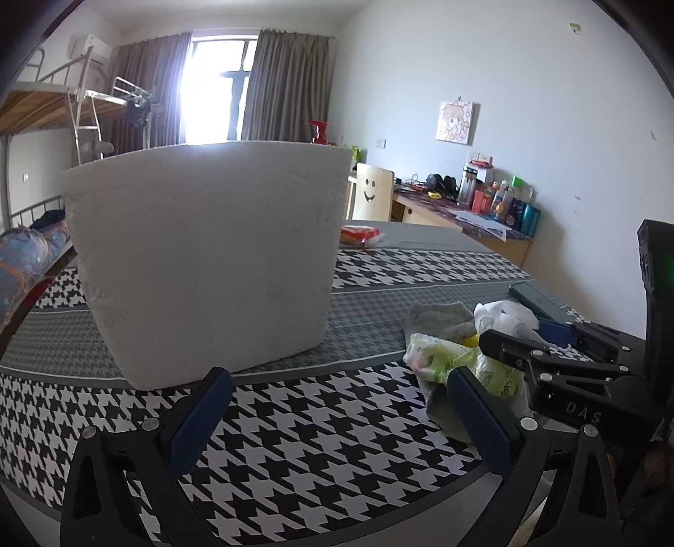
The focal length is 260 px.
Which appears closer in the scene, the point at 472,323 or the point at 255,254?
the point at 255,254

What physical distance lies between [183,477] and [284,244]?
0.159 m

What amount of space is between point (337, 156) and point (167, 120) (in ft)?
12.419

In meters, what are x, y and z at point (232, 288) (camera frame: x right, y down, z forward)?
(-0.064, -0.002, 0.147)

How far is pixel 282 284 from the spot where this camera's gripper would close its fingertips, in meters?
0.065

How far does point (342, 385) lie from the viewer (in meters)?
0.192

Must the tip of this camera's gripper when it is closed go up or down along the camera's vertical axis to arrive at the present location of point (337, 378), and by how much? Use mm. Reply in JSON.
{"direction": "down", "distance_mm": 33}

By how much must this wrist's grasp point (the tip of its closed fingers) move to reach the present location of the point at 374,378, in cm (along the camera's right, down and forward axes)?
(2.9, 3.5, 7.2)

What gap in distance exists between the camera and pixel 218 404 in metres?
0.086

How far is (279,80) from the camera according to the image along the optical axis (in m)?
2.621

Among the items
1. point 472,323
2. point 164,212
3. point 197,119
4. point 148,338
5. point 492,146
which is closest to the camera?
point 164,212

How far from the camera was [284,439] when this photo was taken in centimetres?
14.5

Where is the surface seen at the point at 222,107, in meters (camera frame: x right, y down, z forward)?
(-1.630, -2.588, 2.668)

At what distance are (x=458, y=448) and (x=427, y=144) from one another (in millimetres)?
1909

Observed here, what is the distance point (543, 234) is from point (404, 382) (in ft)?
3.987

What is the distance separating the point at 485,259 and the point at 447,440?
0.471 metres

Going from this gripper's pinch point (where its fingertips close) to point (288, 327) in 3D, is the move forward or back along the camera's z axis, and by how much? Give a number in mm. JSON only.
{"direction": "forward", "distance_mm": 59}

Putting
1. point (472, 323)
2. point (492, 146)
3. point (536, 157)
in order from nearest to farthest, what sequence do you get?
point (472, 323) → point (536, 157) → point (492, 146)

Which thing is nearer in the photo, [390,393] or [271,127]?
[390,393]

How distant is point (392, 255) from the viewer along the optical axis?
429mm

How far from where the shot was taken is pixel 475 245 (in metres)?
0.584

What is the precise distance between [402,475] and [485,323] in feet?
0.372

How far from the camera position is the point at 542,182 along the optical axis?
86.7 centimetres

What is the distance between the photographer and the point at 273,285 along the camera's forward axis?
0.533 feet

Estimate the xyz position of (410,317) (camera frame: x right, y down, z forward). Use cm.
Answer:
(7.4, 2.5, 26.0)

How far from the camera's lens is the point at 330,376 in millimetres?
198

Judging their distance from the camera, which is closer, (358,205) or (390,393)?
(390,393)
